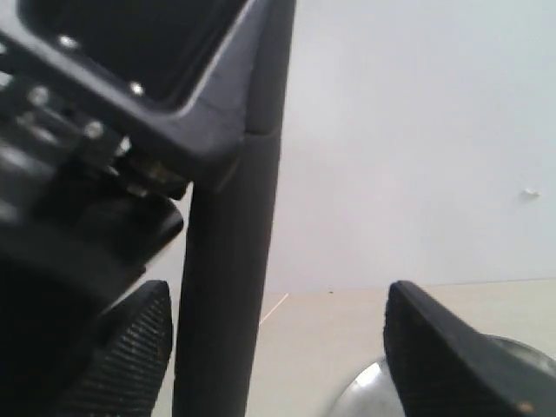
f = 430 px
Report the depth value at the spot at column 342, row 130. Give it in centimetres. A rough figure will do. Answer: Depth: 62 cm.
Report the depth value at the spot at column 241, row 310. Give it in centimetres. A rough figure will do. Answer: Depth: 11 cm.
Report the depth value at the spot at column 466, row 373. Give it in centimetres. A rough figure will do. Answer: Depth: 8 cm.
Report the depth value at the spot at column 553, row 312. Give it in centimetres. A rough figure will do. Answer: Depth: 52 cm.
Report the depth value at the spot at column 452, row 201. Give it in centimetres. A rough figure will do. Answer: Depth: 58 cm.
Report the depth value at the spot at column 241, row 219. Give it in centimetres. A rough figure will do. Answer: Depth: 10 cm.
